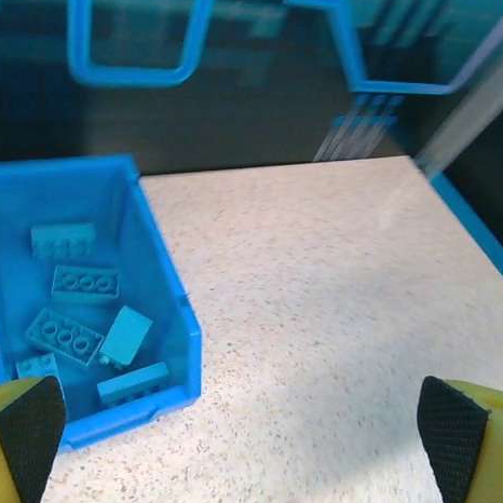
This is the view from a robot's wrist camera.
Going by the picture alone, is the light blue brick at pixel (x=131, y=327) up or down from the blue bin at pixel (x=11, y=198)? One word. down
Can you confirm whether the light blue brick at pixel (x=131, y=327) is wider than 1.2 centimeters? yes
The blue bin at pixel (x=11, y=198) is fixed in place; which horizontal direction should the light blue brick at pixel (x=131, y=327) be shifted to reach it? left
